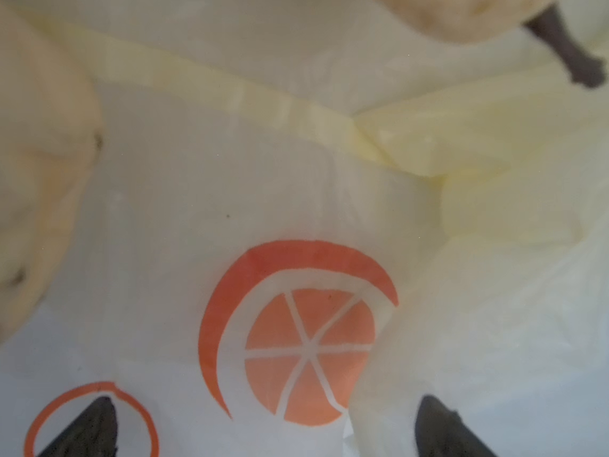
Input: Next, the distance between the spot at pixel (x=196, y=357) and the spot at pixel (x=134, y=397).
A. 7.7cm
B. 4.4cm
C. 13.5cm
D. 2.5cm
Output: D
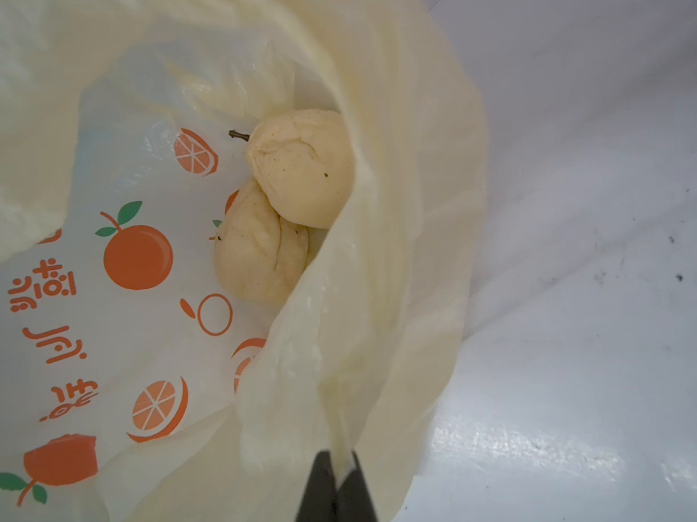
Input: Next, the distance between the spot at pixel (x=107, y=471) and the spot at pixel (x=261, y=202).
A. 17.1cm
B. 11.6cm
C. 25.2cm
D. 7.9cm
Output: A
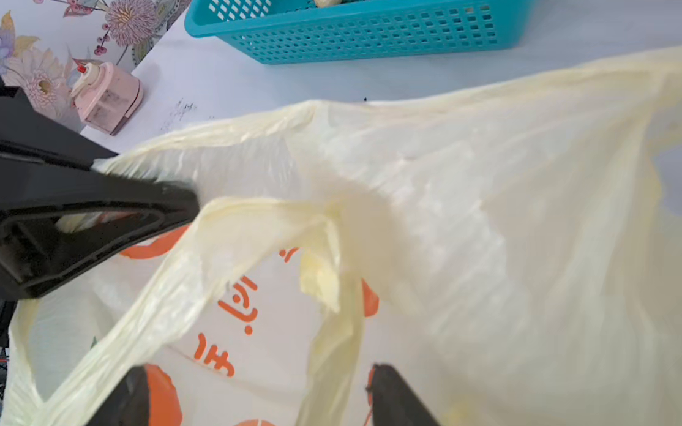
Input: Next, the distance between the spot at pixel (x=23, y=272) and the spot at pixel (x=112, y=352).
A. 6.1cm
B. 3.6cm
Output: A
